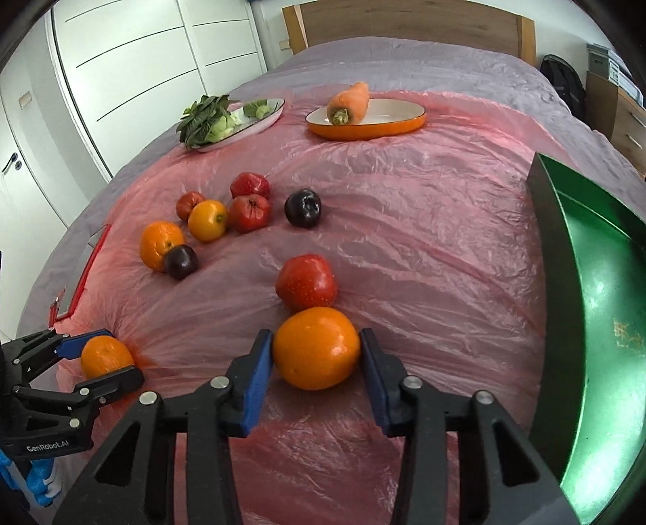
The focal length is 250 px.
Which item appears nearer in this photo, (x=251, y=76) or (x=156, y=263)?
(x=156, y=263)

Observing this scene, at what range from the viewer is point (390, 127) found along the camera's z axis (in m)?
0.24

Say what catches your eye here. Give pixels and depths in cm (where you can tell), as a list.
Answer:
- red apple (307,281): 12.4 cm
- green tray (598,307)

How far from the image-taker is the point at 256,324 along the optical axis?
0.13 meters

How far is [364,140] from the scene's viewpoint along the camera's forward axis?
25.6 cm

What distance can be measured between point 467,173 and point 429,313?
0.14 metres

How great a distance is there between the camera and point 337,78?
1.742 ft

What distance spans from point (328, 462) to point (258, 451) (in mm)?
31

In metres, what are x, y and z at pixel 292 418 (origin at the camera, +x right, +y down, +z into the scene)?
(-0.010, 0.064, 0.094)

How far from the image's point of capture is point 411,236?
5.59 inches

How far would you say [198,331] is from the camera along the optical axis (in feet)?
0.44

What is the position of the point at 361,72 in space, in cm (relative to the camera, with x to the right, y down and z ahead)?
(13.7, -59.8, 56.2)

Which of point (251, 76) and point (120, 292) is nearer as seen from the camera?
point (120, 292)

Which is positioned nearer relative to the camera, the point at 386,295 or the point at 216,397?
the point at 216,397

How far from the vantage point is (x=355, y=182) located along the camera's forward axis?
0.596 ft

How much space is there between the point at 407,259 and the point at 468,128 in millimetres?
246

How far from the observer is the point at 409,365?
0.10 meters
